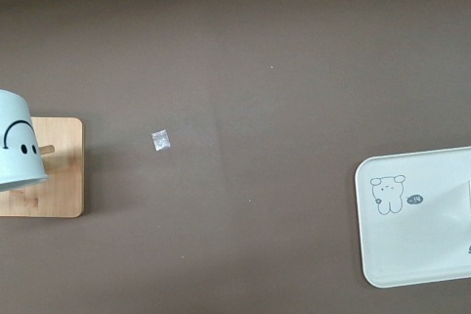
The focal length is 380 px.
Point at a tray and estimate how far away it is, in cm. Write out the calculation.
Pixel: (421, 237)
Edge pixels: (433, 150), (447, 278)
Apparent size = sqrt((447 - 433)**2 + (278 - 150)**2) = 129 px
Actual size ~ 21.9 cm
Depth = focal length * actual size / apparent size = 380 * 21.9 / 129 = 64.5 cm
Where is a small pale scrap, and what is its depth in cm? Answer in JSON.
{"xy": [160, 137], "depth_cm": 61.9}
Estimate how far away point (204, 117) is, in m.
0.620
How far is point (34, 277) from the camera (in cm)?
62.5
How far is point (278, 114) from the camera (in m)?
0.622
